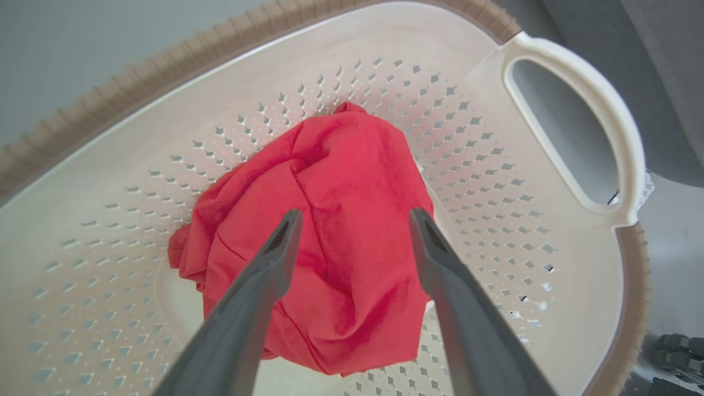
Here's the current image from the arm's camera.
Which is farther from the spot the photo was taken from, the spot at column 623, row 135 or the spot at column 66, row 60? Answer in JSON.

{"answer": "spot at column 66, row 60"}

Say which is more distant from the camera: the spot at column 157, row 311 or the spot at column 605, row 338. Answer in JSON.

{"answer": "spot at column 157, row 311"}

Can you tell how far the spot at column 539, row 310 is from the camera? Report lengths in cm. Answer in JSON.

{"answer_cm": 17.0}

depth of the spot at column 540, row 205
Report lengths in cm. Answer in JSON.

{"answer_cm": 15.0}

